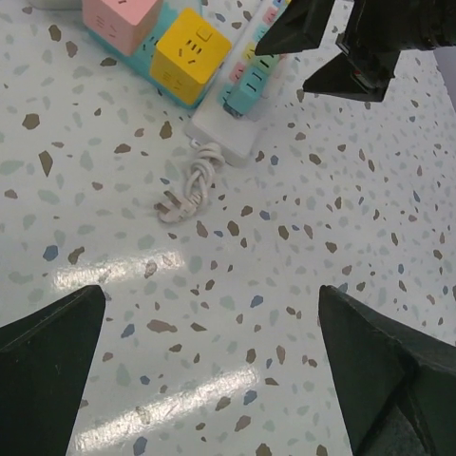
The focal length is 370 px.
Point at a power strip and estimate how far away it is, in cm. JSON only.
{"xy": [212, 123], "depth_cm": 42.6}
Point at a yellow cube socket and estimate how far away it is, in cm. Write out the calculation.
Pixel: (191, 49)
Endpoints: (164, 87), (211, 26)
Apparent size = sqrt((211 - 164)**2 + (87 - 26)**2) = 77 px
Real size ~ 8.1 cm
Distance = focal length * real size / apparent size = 370 * 8.1 / 77 = 38.9 cm
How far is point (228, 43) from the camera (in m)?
0.378
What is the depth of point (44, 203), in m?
0.353
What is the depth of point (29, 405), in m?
0.092
